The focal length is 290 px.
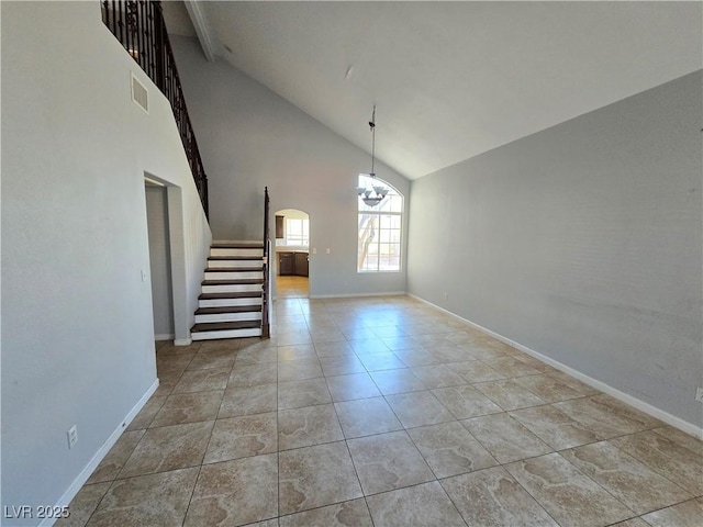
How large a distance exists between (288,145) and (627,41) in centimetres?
569

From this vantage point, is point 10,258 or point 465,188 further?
point 465,188

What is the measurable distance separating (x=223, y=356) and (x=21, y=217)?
2.68 metres

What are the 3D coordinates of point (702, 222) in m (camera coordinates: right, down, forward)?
(2.68, -0.31, 2.20)

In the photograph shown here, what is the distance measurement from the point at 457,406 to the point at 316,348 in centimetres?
195

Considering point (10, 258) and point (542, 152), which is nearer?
point (10, 258)

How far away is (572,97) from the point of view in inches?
113

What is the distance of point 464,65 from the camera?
306 cm

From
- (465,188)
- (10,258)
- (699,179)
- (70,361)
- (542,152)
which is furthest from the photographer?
(465,188)

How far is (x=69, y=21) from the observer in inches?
67.0

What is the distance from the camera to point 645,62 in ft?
7.43

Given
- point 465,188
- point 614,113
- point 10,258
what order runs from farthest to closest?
point 465,188 → point 614,113 → point 10,258

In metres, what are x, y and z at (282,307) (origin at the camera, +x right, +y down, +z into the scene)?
(-1.43, 0.93, 6.02)

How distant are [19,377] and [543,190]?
4.70 meters

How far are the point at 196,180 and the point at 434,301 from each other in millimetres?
5184

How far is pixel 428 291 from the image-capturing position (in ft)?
20.8

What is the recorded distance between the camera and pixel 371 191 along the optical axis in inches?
182

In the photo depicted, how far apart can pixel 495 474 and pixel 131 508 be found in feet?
7.26

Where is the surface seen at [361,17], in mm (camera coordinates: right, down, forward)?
(113, -2659, 3105)

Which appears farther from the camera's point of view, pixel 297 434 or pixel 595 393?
pixel 595 393

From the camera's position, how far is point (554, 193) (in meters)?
3.39

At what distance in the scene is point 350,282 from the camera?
718 centimetres

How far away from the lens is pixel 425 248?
6465mm
